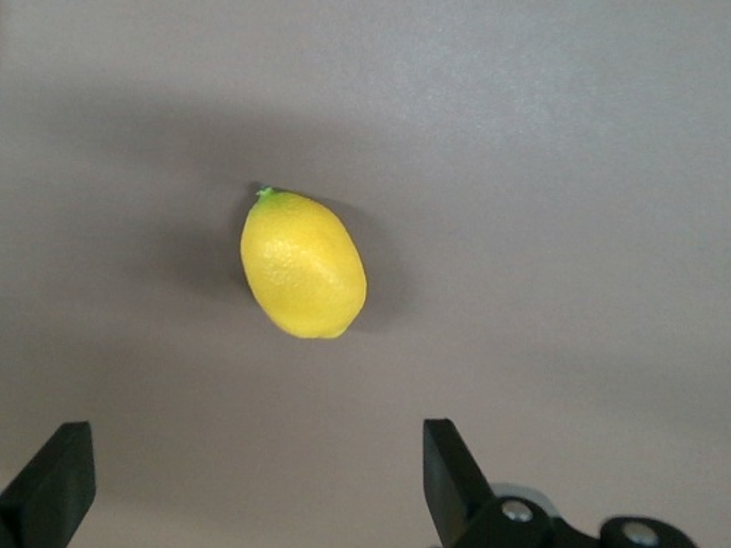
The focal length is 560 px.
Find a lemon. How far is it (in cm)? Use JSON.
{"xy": [300, 266], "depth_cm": 29.1}
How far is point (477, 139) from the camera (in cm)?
32.6
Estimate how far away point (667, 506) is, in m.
0.36
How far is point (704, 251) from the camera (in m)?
0.33
